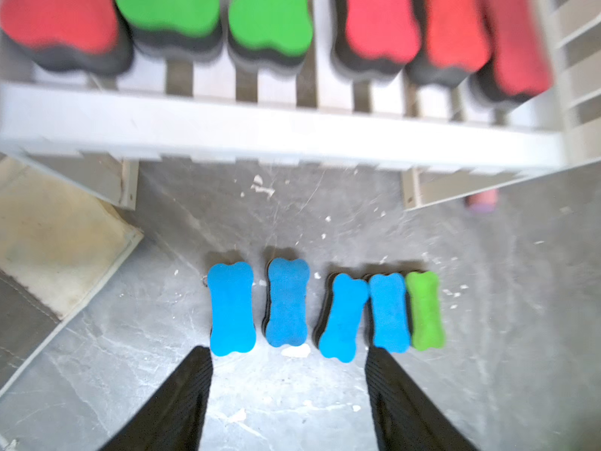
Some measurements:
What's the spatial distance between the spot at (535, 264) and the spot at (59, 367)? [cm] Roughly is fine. 51 cm
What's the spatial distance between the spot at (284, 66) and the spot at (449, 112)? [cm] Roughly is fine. 10 cm
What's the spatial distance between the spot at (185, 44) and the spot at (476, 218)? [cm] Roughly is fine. 35 cm
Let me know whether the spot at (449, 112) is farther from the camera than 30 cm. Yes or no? No
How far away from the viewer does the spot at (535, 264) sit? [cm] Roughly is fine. 34 cm
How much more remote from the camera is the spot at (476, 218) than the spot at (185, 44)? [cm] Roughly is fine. 22 cm
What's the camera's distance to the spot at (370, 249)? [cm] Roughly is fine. 28 cm
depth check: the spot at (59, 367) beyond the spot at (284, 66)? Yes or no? Yes
